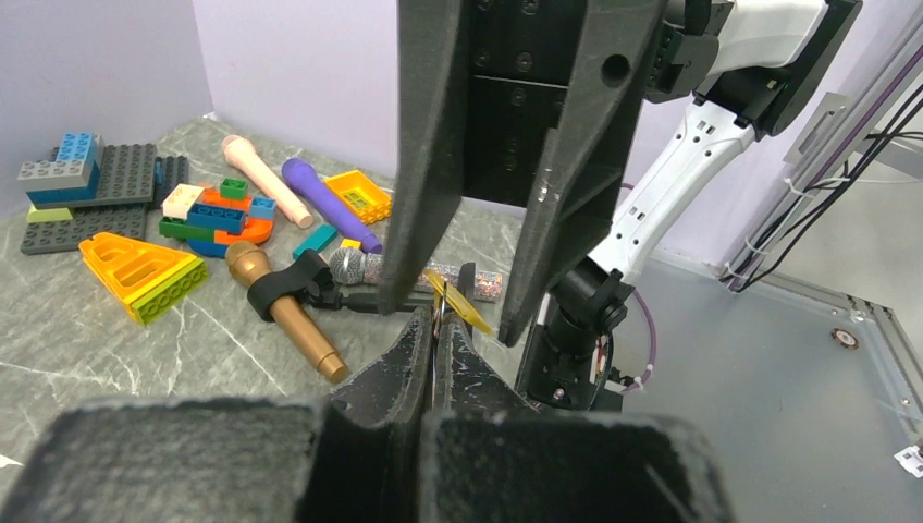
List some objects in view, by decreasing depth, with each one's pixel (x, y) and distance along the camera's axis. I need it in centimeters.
1. purple microphone: [298, 174]; 73.5 cm
2. blue toy block: [325, 233]; 68.3 cm
3. orange toy block: [210, 196]; 67.4 cm
4. green toy block: [231, 189]; 67.3 cm
5. blue toy block: [259, 207]; 65.1 cm
6. orange toy block: [256, 231]; 63.5 cm
7. blue toy block: [207, 248]; 61.2 cm
8. blue toy block: [82, 146]; 61.2 cm
9. blue toy block: [205, 216]; 59.5 cm
10. green toy block: [169, 227]; 59.2 cm
11. blue toy block: [62, 197]; 58.9 cm
12. brown microphone: [246, 262]; 58.0 cm
13. black strap: [309, 276]; 56.3 cm

